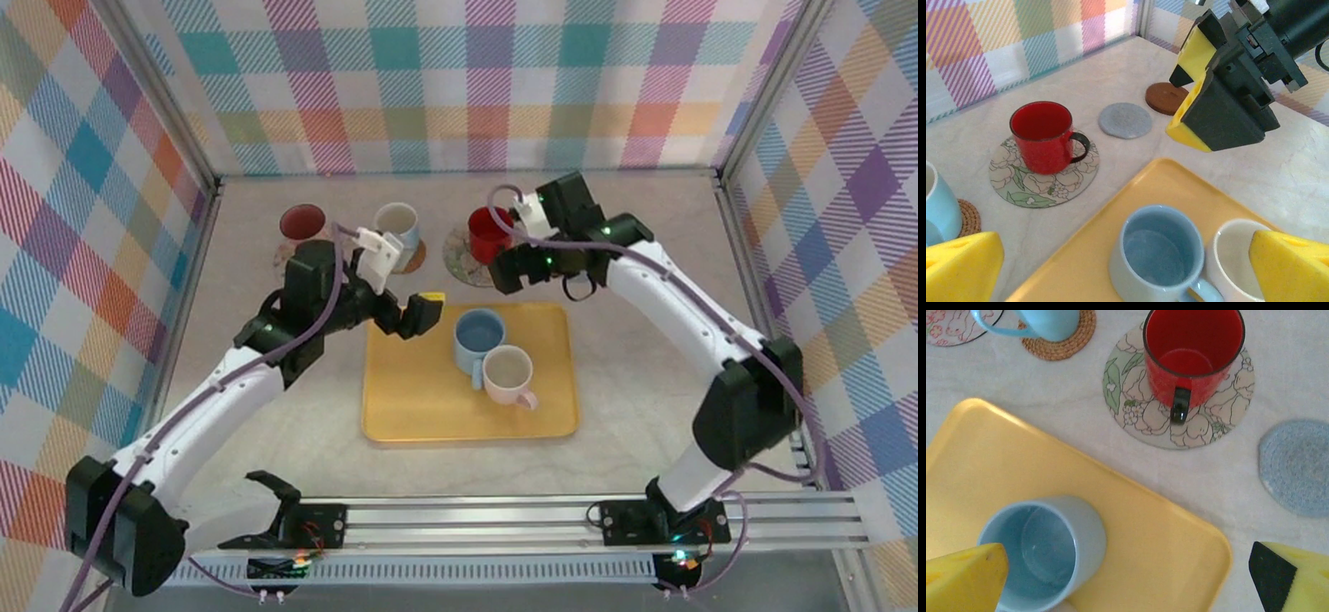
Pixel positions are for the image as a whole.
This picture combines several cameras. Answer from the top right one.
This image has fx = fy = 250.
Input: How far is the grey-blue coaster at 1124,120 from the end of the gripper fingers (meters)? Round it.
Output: 0.42 meters
